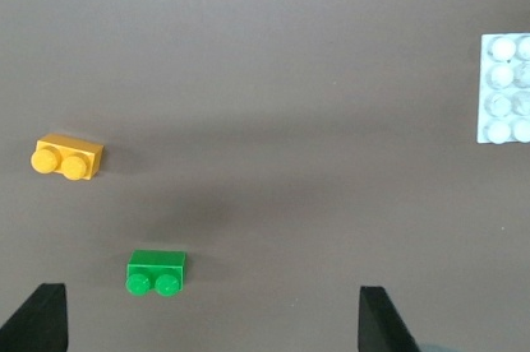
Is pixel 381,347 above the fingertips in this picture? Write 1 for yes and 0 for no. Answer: 0.
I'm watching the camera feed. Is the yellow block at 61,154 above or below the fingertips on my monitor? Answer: The yellow block at 61,154 appears above the fingertips in the 2D image.
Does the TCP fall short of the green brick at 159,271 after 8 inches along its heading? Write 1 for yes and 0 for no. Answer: 1
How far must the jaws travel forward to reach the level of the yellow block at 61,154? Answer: Close to 14.3 inches.
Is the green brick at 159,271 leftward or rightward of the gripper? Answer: Looks like left.
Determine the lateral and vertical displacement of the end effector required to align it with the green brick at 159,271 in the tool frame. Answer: Move 3.5 inches to the left and 6.0 inches down.
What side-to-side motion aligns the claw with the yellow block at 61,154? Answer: Looks like 7.4 inches to the left.
